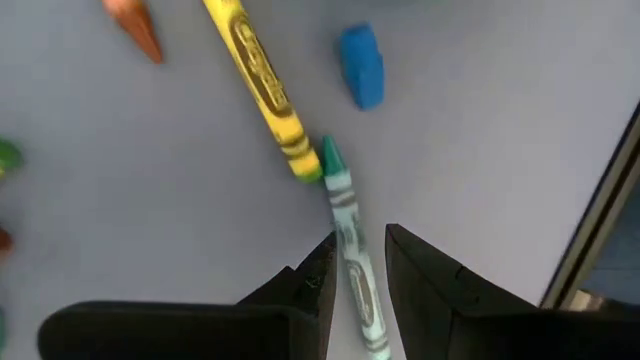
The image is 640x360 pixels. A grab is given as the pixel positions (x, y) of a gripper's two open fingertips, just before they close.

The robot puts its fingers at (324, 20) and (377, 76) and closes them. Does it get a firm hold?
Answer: No

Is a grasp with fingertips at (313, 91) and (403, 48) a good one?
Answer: Yes

